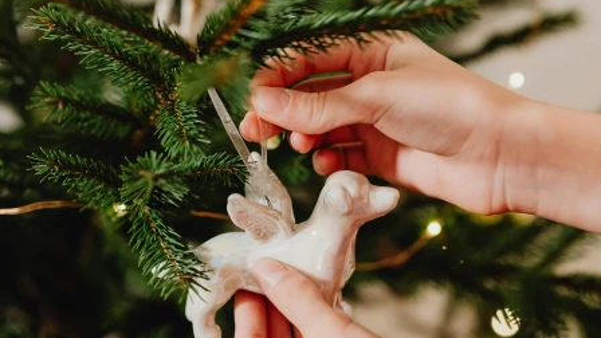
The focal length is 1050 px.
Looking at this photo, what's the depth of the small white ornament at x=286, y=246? 437 millimetres.
